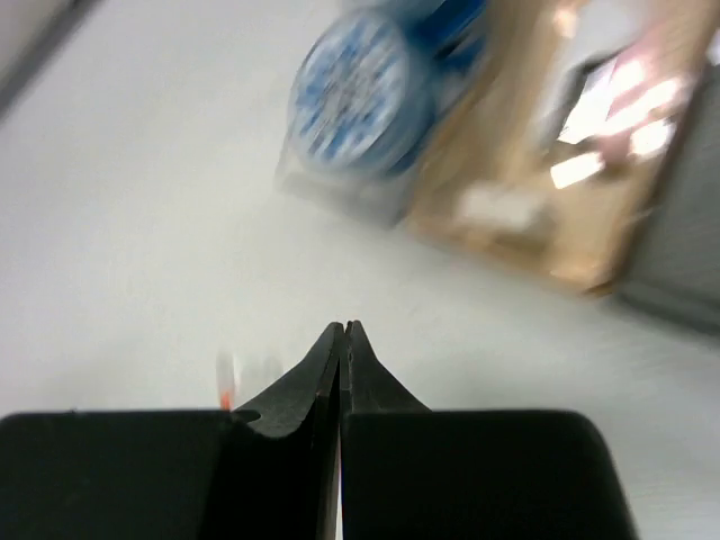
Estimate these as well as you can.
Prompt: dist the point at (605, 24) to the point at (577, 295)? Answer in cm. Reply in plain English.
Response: I'd say 11.6 centimeters.

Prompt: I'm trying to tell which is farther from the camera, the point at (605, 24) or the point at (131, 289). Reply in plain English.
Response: My answer is the point at (131, 289).

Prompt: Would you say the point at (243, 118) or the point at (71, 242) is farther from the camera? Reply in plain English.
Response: The farther one is the point at (71, 242).

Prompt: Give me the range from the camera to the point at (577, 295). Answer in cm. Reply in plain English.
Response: Somewhere near 21.1 centimeters.

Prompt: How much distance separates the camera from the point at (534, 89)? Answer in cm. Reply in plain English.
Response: Its depth is about 20.5 centimeters.

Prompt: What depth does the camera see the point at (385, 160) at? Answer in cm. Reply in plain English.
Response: That's 18.8 centimeters.

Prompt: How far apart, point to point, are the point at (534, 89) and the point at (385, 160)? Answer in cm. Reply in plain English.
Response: It's about 8.1 centimeters.

